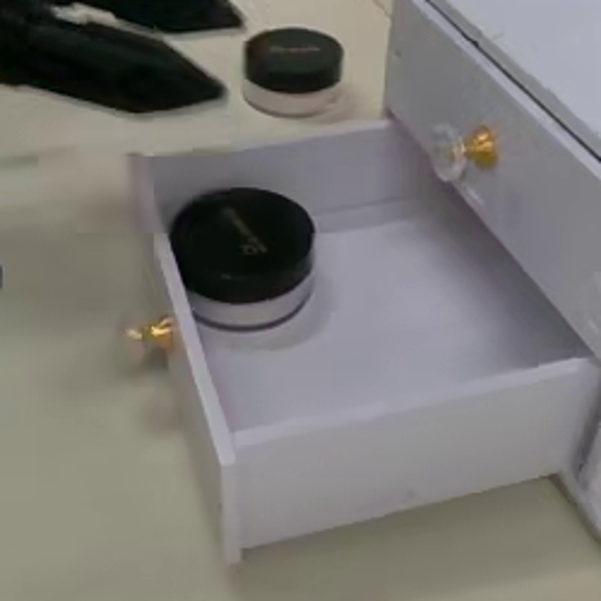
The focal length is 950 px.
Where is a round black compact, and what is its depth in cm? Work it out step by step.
Position in the image: (244, 244)
Edge pixels: (242, 188), (242, 330)
Span in the image = 330 - 188 = 142 px
Physical span ≈ 5.3 cm
Depth = focal length · physical span / span in the image = 950 · 5.3 / 142 = 35.5 cm
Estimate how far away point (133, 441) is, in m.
0.313
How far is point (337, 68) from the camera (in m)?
0.488
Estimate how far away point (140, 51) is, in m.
0.305
